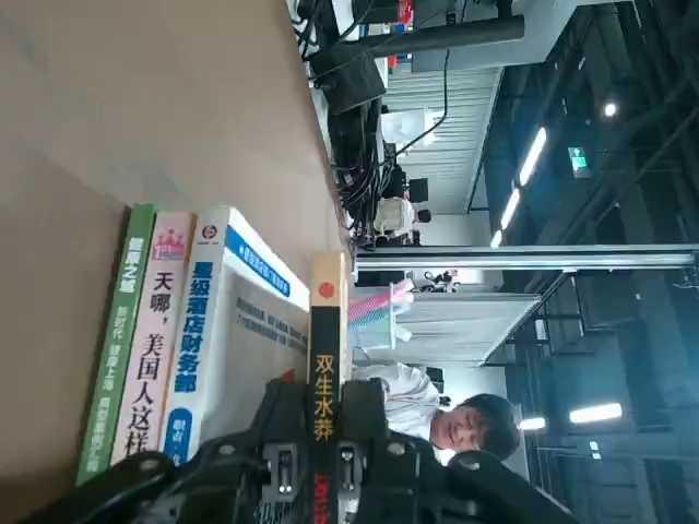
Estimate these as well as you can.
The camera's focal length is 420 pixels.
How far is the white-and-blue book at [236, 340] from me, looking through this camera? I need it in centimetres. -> About 17.7 centimetres.
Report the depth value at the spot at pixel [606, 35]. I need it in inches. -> Estimated at 157.3 inches.
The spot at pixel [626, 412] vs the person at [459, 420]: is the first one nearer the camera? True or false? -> false
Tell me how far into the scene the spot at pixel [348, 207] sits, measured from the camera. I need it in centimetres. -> I'd estimate 83.7 centimetres.
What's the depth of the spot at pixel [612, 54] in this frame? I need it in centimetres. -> Depth: 393.3 centimetres.
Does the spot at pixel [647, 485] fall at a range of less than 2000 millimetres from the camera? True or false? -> false
